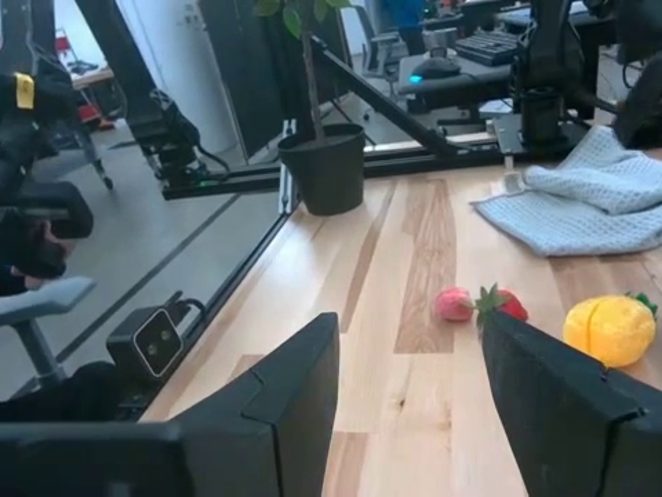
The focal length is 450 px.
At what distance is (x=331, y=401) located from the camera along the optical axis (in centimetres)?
9.3

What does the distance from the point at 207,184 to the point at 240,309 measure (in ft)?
1.368

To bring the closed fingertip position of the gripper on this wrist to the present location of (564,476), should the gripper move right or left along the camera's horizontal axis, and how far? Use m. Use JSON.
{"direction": "right", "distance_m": 0.017}

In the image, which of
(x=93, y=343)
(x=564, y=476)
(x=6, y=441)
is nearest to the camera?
(x=6, y=441)

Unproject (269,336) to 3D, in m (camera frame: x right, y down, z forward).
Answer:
(-0.053, 0.078, 0.404)

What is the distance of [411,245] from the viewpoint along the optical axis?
49.3cm

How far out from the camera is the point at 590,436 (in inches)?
2.39

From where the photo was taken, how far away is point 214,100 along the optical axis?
12.692ft

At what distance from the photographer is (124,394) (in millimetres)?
371

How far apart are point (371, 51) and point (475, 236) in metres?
4.454

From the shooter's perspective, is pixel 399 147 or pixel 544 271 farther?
pixel 399 147

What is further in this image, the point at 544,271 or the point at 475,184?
the point at 475,184

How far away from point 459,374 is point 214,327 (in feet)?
0.774

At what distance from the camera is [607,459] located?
0.187 feet

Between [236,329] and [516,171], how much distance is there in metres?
0.435

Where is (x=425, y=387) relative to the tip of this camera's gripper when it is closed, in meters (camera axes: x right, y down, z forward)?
(0.047, 0.078, 0.203)

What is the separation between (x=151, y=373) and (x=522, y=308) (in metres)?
0.293

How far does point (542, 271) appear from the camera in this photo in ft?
1.296

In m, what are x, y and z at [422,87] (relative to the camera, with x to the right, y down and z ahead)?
(0.207, -0.360, 0.995)

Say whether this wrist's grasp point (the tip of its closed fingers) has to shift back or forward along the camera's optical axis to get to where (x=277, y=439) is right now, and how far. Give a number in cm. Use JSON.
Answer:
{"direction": "back", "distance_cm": 4.8}

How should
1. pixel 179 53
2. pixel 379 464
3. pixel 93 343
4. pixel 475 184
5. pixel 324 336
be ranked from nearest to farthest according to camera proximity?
pixel 324 336, pixel 379 464, pixel 475 184, pixel 93 343, pixel 179 53

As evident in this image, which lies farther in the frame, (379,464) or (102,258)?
(102,258)

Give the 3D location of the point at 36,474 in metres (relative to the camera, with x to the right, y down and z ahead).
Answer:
(-0.024, 0.019, 0.039)

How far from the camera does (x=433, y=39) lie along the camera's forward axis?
3.986 ft

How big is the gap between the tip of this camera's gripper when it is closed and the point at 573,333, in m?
0.228

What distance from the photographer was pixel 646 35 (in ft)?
0.990

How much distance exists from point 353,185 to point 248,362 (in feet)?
0.994
